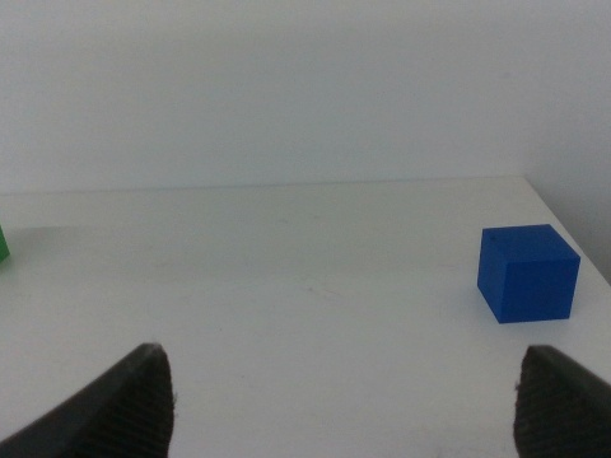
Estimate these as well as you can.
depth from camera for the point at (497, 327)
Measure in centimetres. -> 39.8 cm, roughly.
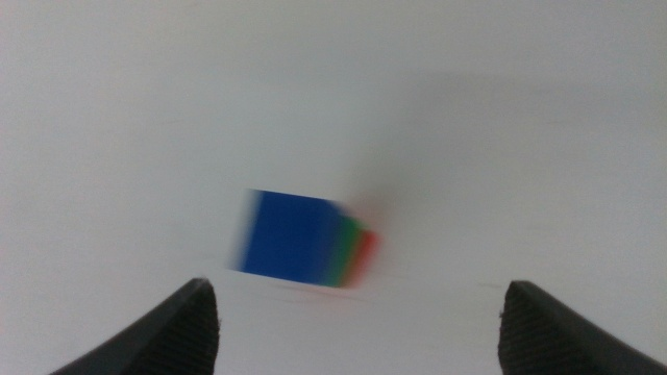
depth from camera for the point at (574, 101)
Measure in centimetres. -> 40.3 cm, roughly.
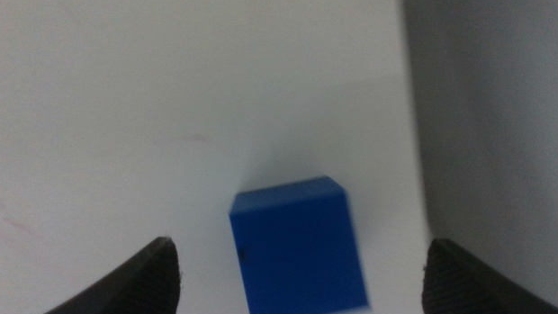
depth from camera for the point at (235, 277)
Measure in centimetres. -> 21.0 cm, roughly.
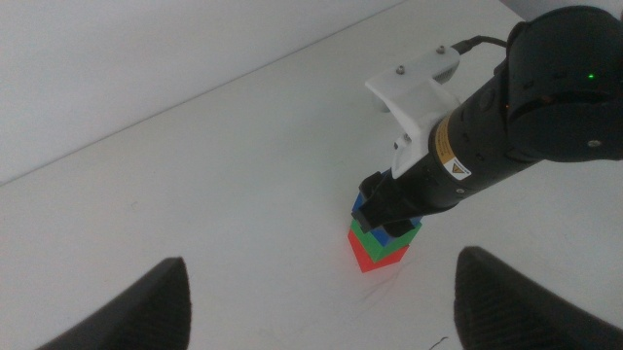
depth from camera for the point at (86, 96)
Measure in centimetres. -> 54.8 cm, roughly.
